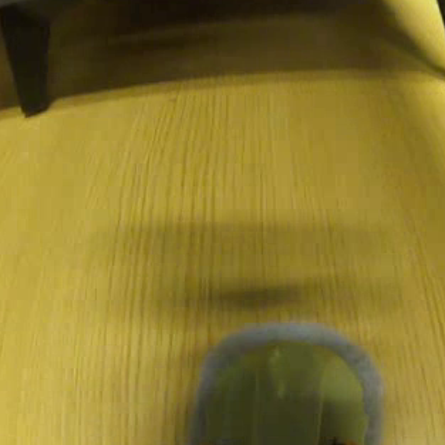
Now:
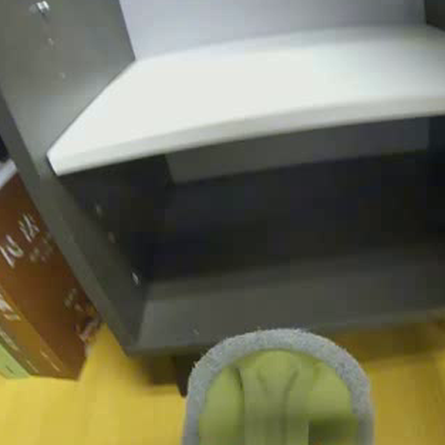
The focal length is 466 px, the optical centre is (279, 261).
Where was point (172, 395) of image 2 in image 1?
[13, 119]
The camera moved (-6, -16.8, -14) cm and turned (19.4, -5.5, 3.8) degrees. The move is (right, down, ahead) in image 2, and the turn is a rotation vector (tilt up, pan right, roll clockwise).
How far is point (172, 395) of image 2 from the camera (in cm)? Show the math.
Same point in image 1: (13, 119)
Lens distortion: too large to triangulate
Depth ~ 46.8 cm
